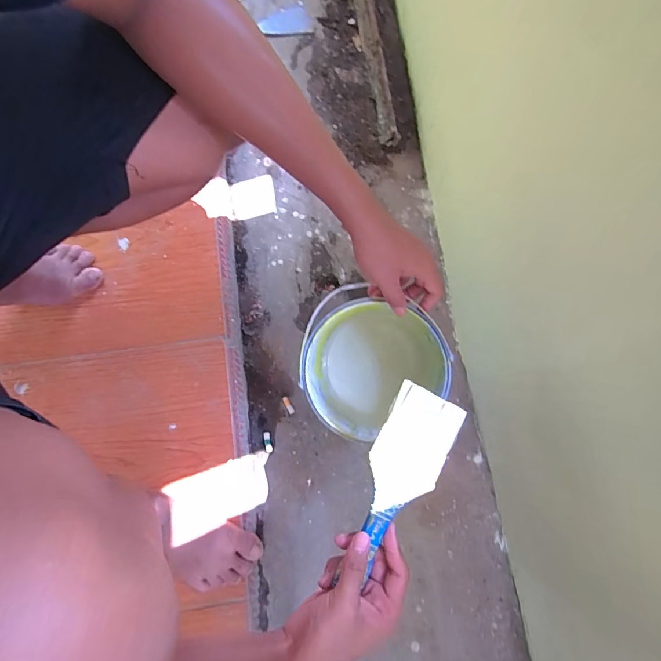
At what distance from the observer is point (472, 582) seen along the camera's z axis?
1.918 ft

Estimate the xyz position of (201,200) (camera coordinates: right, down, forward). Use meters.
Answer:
(-0.231, -0.233, 0.692)

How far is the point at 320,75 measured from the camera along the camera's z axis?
30.67 inches

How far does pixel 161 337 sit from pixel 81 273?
0.164 metres

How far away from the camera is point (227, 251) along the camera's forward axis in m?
0.678

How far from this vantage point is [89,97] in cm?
34.0

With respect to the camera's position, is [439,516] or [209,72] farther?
[439,516]

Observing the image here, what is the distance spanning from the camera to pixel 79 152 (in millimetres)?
355

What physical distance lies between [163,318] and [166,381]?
0.106m

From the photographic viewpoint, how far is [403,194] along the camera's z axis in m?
0.747

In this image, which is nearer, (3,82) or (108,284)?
(3,82)

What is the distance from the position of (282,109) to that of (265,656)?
48.8 centimetres

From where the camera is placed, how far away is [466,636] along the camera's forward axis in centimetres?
56.8

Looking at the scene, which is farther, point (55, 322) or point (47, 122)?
point (55, 322)

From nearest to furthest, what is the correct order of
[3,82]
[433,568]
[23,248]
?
[3,82]
[23,248]
[433,568]

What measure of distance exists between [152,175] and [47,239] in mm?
126

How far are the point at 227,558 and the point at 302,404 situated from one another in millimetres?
249

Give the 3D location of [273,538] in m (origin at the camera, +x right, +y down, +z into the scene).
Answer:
(-0.090, 0.326, 0.605)

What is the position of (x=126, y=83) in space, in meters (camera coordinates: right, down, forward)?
(-0.180, -0.217, 0.340)

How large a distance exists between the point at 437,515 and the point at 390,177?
0.609 m

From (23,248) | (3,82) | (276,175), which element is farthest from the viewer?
(276,175)

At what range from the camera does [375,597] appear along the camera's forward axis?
36.0 centimetres

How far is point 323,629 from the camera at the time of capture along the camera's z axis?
0.337 m
